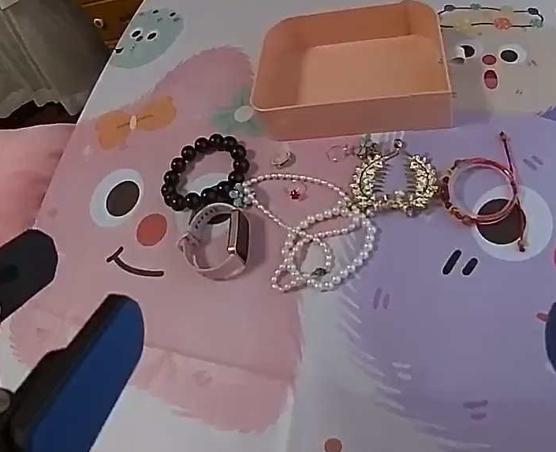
Could you tell me how far apart pixel (454, 371) and pixel (496, 428) really are?
Answer:
roughly 53 millimetres
Pixel (67, 106) — depth?
Answer:
Roughly 1472 millimetres from the viewpoint.
Need depth of pixel (496, 428) from the camera.
Answer:
About 286 millimetres from the camera.
Camera-to-pixel (384, 263) range?
Answer:
About 366 millimetres.
Determine whether pixel (337, 167) is positioned farther from the camera than pixel (20, 259).
Answer:
yes
What's the camera's distance to pixel (454, 371)?
Answer:
It's about 314 millimetres away.
